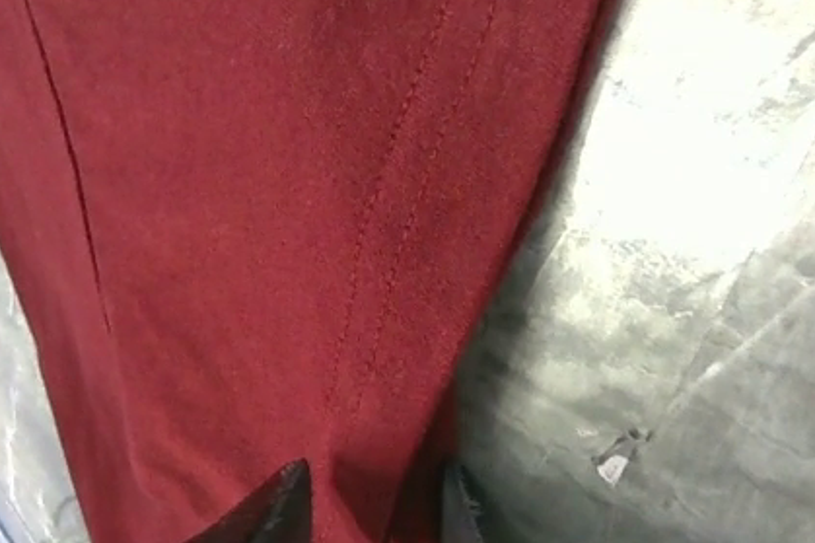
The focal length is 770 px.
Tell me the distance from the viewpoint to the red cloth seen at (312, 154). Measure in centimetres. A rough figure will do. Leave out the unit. 14
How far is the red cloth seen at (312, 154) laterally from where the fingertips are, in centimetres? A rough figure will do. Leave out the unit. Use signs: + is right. -1
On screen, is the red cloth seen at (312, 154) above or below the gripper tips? above
